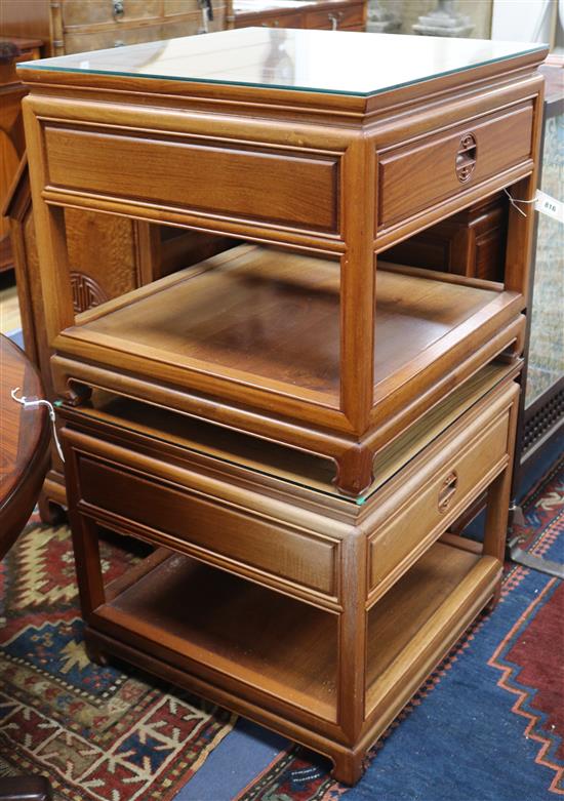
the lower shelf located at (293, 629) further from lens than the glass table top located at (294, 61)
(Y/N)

Y

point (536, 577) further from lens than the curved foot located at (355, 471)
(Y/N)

Y

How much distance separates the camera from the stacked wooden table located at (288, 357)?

It's roughly 237.4 centimetres from the lens.

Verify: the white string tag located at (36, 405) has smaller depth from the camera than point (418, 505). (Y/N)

Y

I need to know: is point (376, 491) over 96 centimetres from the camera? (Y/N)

Y

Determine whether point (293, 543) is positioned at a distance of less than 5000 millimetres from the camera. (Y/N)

Y

